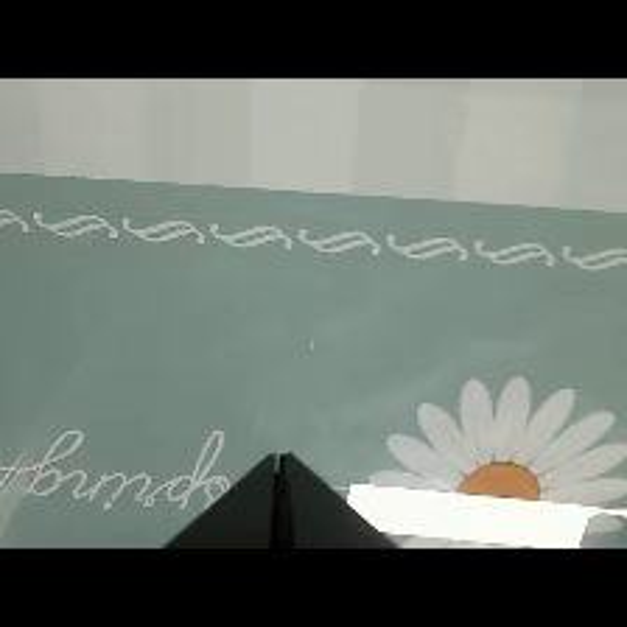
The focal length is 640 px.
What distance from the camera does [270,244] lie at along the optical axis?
0.272m

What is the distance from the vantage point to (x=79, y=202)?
0.267m

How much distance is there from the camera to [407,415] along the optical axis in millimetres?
301

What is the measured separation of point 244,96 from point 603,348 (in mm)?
190

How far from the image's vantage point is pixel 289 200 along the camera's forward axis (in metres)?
0.265

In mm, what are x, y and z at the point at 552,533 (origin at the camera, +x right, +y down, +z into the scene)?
(140, 93, 322)

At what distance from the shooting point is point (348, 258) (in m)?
0.274

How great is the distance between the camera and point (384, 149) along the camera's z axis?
257 mm

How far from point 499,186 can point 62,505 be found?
0.828ft

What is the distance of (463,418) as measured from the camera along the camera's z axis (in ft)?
0.986

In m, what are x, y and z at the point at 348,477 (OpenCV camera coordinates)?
(0.037, 0.063, 0.314)

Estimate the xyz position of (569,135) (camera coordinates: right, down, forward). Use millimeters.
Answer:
(117, -84, 254)

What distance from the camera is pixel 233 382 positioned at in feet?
0.970

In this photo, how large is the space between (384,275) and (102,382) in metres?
0.137

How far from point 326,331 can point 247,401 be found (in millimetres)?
50

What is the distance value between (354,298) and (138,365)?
102mm

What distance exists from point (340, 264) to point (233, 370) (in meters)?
0.068

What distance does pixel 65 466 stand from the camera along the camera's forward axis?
31.4 cm
